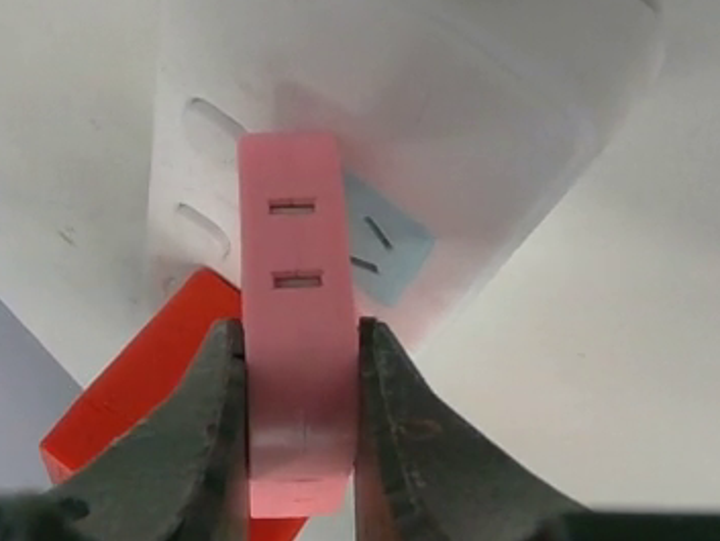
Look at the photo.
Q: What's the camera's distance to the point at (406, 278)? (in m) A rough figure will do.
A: ~0.16 m
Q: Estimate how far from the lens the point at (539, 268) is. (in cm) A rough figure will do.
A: ~20 cm
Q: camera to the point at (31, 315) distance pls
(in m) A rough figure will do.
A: ~0.48 m
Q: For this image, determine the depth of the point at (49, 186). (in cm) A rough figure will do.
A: ~33 cm
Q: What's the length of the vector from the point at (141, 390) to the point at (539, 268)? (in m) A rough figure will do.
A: ~0.09 m
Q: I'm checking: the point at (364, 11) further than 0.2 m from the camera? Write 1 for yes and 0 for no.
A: 0
